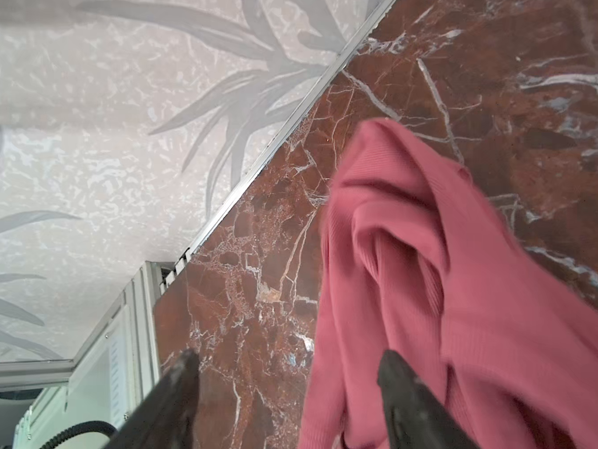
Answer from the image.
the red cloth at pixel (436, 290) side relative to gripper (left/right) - Right.
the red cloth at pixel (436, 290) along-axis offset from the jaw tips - 72 millimeters.
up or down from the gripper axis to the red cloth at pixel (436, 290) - Down.
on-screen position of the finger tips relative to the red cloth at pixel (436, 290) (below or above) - Below.
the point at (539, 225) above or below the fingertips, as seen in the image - Above.
